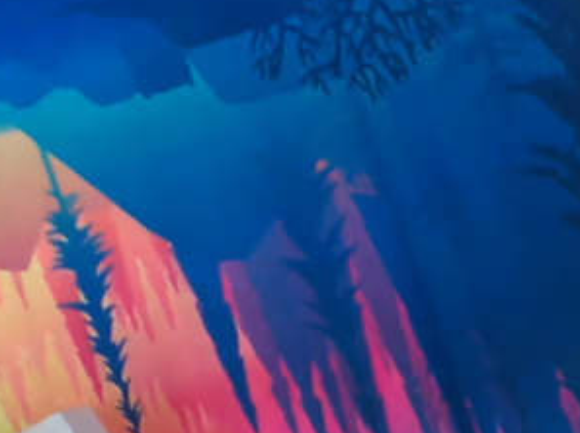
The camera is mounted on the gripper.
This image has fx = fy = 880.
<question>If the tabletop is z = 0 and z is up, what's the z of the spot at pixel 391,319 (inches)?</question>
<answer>0.0in</answer>
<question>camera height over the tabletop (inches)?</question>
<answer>12.5in</answer>
